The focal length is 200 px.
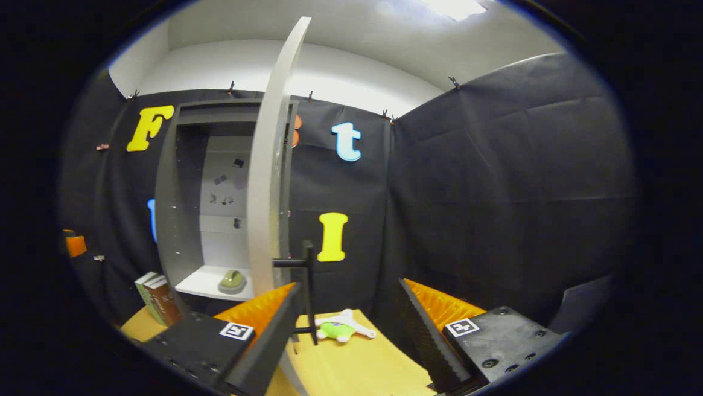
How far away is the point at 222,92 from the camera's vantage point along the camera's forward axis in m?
0.788

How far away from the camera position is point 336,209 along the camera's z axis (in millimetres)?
1141

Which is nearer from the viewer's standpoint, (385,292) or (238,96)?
(238,96)

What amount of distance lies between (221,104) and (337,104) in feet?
3.042

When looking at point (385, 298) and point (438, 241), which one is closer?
point (438, 241)

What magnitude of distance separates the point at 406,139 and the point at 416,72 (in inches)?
60.59

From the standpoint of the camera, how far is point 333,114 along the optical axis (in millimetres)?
1149

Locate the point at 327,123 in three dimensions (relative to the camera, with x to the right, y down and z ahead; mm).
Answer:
(-144, -526, 1118)

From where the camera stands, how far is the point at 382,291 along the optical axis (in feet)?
4.088

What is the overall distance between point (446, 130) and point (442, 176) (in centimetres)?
27.6

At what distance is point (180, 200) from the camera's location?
466 millimetres

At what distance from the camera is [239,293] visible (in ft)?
1.312

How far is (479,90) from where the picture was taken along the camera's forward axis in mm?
629

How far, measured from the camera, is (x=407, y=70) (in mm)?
1815

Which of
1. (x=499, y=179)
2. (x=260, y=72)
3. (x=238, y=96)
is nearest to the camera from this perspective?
(x=499, y=179)

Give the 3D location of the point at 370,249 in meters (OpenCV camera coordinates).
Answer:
(0.132, 0.395, 1.263)

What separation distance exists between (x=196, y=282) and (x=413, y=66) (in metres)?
2.740

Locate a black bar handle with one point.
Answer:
[308, 291]
